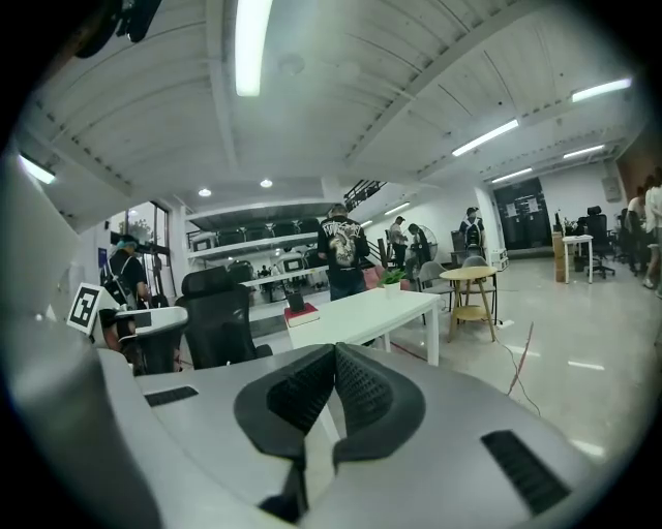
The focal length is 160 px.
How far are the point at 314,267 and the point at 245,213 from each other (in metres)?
1.10

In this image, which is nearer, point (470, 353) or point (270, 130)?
point (470, 353)

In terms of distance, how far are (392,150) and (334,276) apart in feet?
8.84

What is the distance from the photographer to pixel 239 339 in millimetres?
868

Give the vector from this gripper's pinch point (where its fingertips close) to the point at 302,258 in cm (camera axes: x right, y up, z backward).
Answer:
(-40.6, 13.9, -186.6)

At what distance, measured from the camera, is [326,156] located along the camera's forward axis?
8.111 ft

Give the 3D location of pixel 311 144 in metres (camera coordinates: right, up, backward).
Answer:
(-0.361, 1.914, -2.081)

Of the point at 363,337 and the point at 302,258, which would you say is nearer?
the point at 363,337

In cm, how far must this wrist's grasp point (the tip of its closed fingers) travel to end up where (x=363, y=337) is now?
56.0

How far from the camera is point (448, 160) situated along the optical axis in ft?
8.55

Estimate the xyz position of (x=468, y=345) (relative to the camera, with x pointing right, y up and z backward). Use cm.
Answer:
(138.7, -83.6, -122.4)

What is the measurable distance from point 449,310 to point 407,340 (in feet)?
3.38

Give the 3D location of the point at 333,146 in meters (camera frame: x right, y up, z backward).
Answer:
(-0.021, 1.989, -2.228)

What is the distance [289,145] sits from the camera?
1.99m

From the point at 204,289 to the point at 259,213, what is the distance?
1.30 metres

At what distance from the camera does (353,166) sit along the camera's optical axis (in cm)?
262.4

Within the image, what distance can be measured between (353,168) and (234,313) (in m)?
3.10

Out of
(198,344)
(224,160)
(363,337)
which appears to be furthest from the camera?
(224,160)

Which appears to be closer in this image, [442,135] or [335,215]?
[335,215]

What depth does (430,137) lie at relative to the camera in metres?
2.06

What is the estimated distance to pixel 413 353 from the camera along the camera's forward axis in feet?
4.66

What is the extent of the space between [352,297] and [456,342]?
134.1 centimetres

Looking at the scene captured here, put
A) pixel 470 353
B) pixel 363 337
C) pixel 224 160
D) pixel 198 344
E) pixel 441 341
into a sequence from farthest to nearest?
pixel 224 160 → pixel 441 341 → pixel 470 353 → pixel 198 344 → pixel 363 337

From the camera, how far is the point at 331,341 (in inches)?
22.58

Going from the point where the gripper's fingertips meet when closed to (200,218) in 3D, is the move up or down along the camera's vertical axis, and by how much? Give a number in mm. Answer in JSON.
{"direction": "up", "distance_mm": 594}

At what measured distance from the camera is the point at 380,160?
2817 millimetres

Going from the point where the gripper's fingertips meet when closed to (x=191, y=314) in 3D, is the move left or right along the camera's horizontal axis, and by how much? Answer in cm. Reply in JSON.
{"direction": "left", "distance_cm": 90.7}
